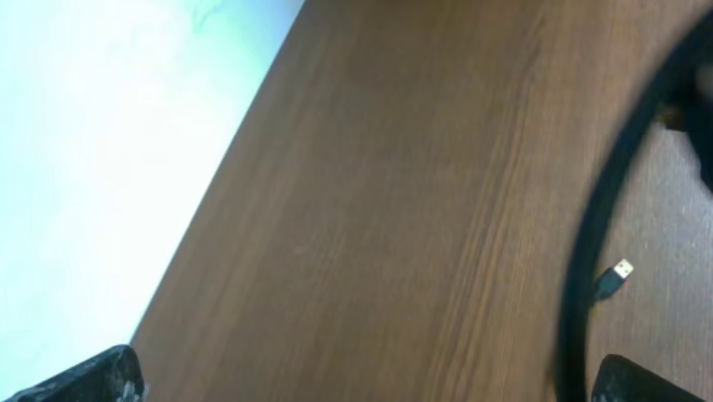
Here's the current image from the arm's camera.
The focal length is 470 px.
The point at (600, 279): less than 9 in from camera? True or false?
false
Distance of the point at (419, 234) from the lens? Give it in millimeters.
It's roughly 481 mm from the lens.
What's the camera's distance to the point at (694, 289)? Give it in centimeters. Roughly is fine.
Approximately 34 cm.
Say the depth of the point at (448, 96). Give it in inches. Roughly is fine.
About 22 in.
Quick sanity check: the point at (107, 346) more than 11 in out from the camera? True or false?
true
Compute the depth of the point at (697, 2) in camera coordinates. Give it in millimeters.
Close to 480 mm.
